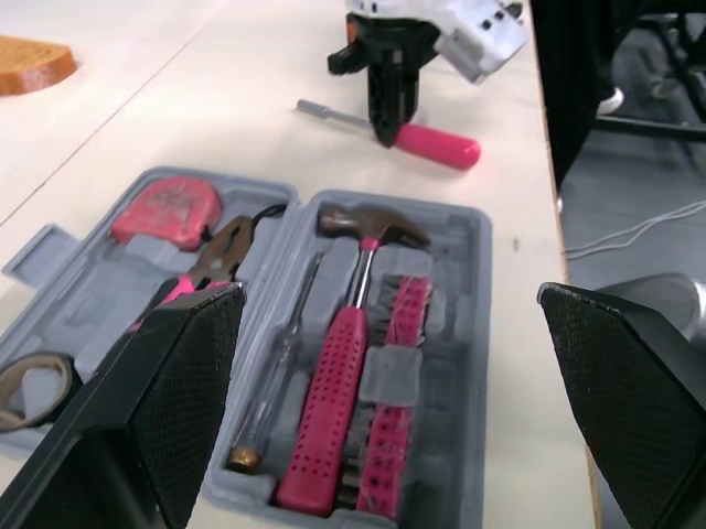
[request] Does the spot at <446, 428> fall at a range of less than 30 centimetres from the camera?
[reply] yes
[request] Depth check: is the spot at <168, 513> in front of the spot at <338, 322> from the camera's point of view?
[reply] yes
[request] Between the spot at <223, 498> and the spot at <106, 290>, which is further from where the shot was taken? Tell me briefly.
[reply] The spot at <106, 290> is further.
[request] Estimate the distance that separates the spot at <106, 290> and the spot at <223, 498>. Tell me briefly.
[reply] Approximately 14.7 centimetres.
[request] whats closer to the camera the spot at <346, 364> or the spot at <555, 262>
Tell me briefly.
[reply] The spot at <346, 364>, it seems.
